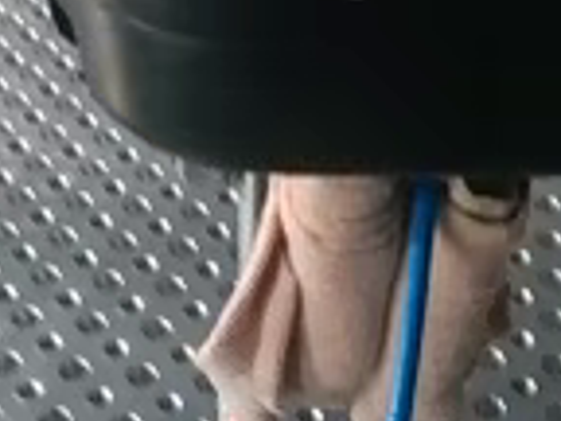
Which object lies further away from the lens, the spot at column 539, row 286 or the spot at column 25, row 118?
spot at column 25, row 118
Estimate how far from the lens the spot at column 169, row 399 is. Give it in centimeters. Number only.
33.2
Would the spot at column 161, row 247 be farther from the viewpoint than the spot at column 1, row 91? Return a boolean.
False
